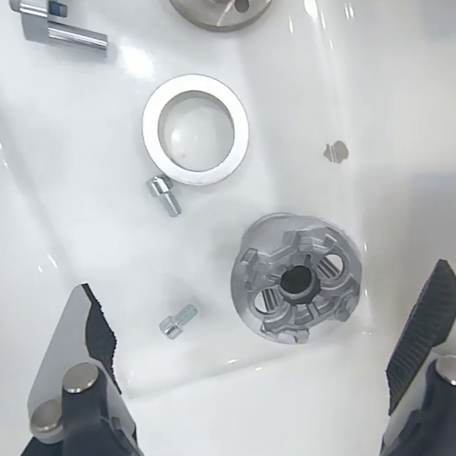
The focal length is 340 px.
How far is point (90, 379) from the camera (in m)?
0.077
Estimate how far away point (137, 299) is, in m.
0.199
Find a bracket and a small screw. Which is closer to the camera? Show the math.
Bracket: pixel (46, 3), depth ~ 13.6 cm
Small screw: pixel (178, 322), depth ~ 20.5 cm
Compare the depths: 13.6 < 20.5
Closer: bracket
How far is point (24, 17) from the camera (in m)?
0.136
